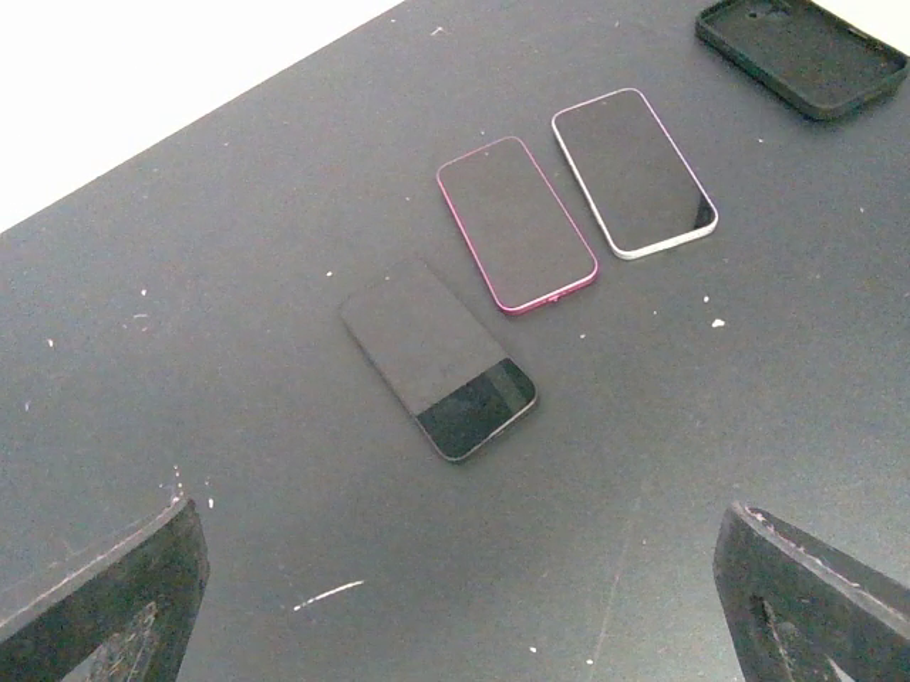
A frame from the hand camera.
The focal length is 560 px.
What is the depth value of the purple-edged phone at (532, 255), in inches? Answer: The purple-edged phone at (532, 255) sits about 14.9in away.
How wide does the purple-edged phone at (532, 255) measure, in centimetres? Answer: I'd say 7.2cm.
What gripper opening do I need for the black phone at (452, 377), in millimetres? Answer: roughly 70mm
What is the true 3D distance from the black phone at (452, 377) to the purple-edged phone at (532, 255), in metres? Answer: It's about 0.101m.
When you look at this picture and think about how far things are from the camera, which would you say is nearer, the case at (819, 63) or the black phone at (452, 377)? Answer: The black phone is the nearer one.
